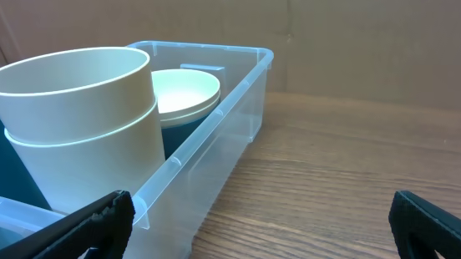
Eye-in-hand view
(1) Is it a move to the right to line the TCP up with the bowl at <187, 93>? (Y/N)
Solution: N
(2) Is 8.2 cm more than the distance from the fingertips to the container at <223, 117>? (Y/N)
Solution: N
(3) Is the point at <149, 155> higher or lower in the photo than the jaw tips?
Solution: higher
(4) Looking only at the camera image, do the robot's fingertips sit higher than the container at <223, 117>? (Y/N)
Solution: N
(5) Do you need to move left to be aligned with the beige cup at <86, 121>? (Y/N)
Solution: Y
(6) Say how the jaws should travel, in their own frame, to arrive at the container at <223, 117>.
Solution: left by 35 mm, down by 48 mm and forward by 166 mm
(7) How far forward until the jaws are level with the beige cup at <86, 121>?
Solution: 56 mm
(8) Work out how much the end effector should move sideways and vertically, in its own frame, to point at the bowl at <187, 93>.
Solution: left by 126 mm and down by 102 mm
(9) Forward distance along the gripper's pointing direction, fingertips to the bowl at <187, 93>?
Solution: 367 mm
